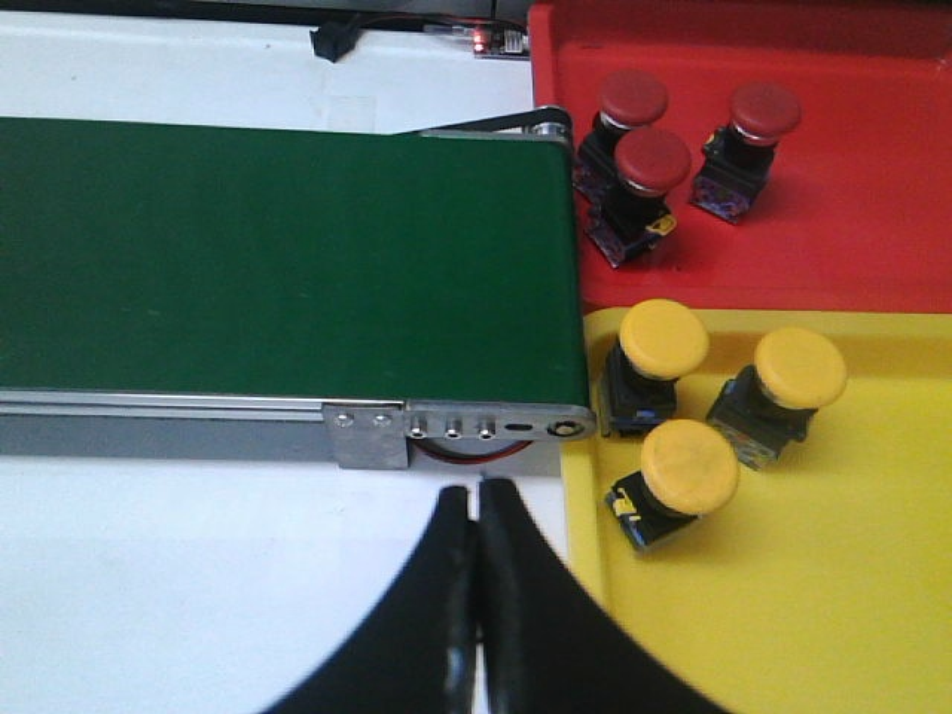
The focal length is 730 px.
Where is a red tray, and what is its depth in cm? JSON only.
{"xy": [848, 229], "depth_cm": 44.4}
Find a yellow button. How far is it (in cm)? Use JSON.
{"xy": [801, 368], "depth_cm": 30.5}
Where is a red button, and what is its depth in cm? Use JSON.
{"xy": [632, 97], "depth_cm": 38.4}
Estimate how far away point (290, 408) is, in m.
0.300
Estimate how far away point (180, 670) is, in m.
0.309
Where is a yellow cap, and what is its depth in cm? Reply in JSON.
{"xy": [662, 335], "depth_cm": 31.1}
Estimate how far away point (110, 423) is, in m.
0.362
